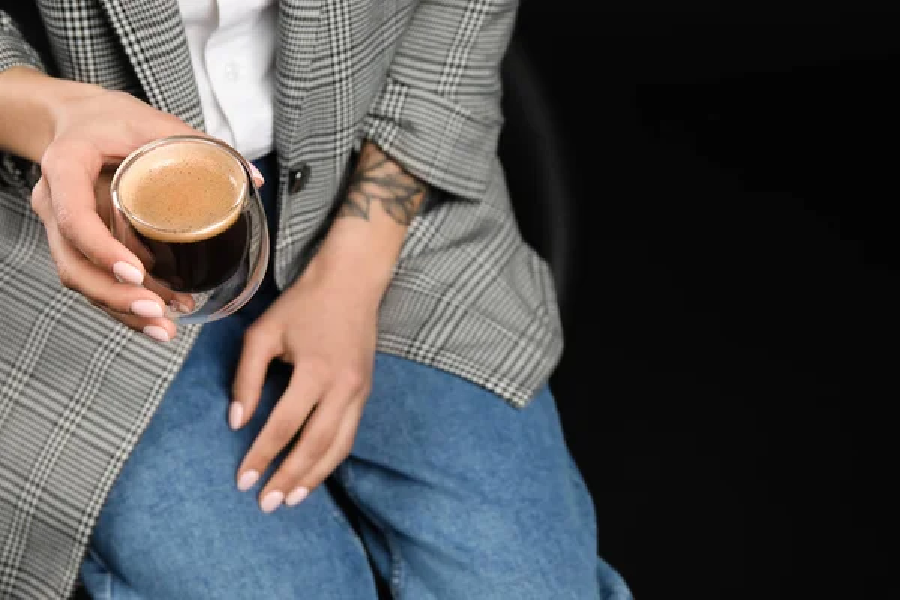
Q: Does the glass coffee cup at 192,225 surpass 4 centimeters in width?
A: Yes.
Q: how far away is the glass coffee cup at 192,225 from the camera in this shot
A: Roughly 70.7 centimeters.
